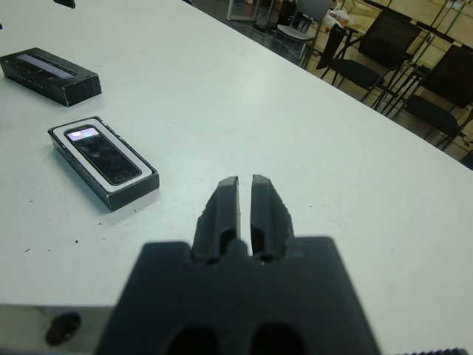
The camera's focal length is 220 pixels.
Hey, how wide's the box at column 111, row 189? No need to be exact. approximately 5 cm
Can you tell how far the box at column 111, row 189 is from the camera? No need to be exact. approximately 18 cm
